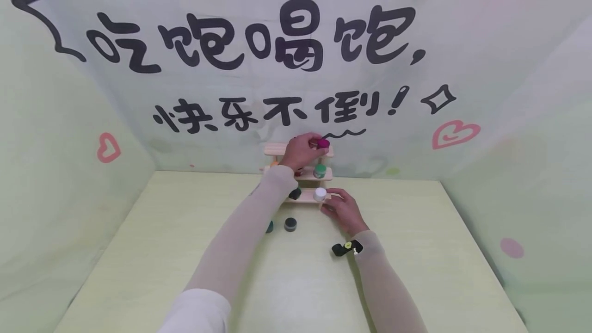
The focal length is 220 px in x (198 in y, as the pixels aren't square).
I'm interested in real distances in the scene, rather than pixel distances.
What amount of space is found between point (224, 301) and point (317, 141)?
17.67 inches

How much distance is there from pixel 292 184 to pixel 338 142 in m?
0.241

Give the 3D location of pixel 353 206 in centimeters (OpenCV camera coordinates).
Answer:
(14.9, 12.0, 56.5)

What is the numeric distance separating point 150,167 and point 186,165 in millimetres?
108

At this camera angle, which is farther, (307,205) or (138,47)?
(307,205)

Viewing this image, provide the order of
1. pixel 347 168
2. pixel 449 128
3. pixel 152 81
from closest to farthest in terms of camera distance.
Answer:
pixel 152 81
pixel 449 128
pixel 347 168

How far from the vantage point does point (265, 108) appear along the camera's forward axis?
53.3cm

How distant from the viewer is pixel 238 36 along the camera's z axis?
395 millimetres

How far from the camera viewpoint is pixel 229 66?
44.6 cm

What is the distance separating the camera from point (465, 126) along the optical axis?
556 millimetres

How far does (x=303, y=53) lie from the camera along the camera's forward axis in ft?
1.380

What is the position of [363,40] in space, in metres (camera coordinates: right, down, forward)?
(0.122, -0.255, 0.394)

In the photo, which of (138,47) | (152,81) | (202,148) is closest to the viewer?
(138,47)

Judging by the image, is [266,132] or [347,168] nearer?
[266,132]

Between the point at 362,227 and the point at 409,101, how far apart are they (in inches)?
13.89

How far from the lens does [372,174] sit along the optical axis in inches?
29.38

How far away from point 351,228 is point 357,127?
29.2 centimetres

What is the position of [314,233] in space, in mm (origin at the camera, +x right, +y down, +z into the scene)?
(49, 208, 593)

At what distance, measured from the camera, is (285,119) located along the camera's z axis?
56.0 centimetres

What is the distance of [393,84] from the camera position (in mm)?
475

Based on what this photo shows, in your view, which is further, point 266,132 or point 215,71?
point 266,132

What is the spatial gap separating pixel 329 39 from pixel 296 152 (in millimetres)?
256

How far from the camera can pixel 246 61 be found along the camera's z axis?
43.6cm
